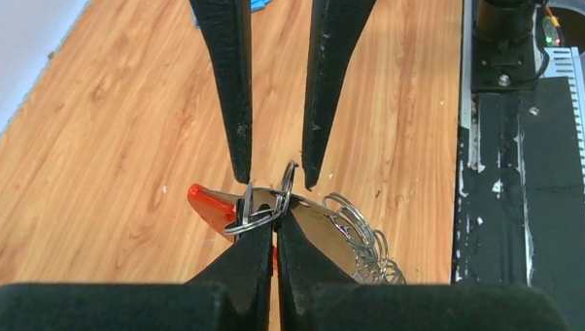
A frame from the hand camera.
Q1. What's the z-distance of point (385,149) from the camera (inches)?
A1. 19.8 inches

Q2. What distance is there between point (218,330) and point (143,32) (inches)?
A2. 31.0 inches

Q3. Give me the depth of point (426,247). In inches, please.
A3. 17.1 inches

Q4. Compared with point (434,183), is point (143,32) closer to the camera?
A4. Nope

